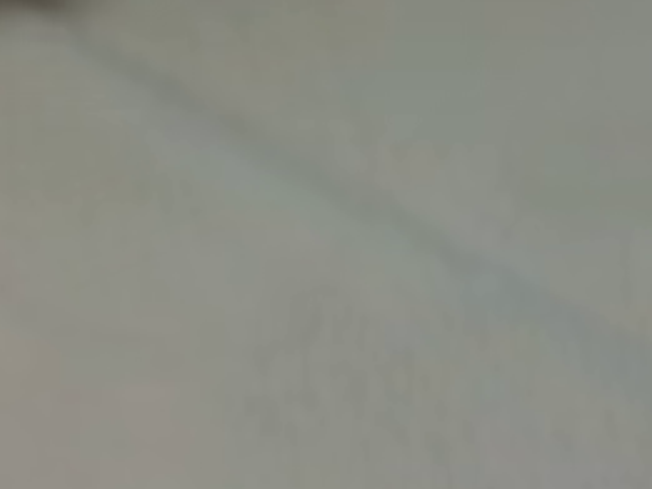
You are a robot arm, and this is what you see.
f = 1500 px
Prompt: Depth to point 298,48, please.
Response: roughly 20.3 inches

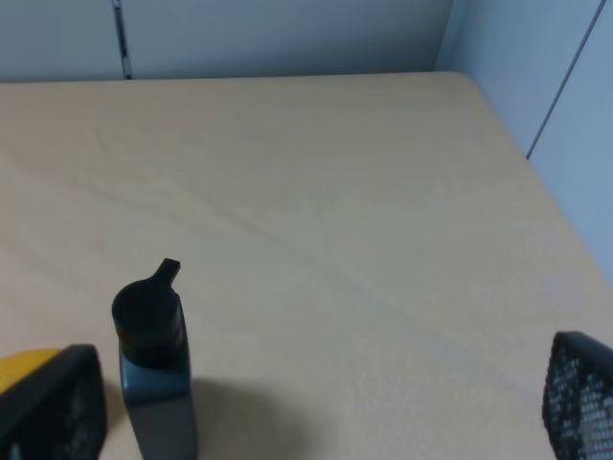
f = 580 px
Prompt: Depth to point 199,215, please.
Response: roughly 19.9 inches

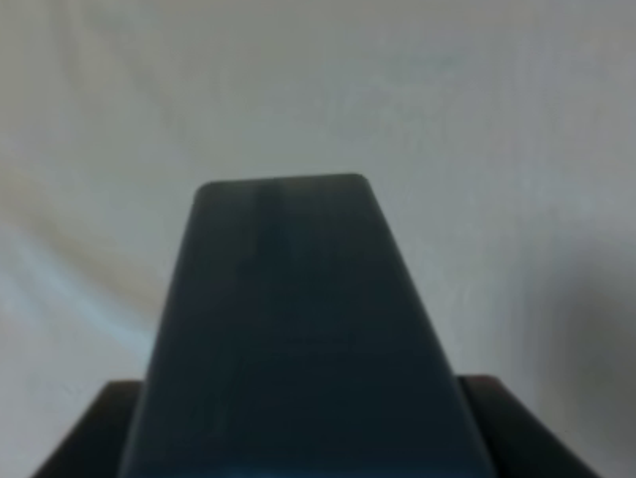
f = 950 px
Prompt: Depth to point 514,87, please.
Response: roughly 15.1 inches

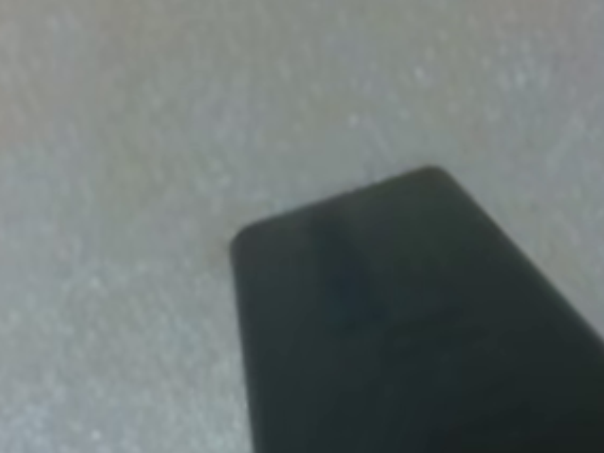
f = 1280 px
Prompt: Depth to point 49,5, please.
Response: roughly 6.8 inches

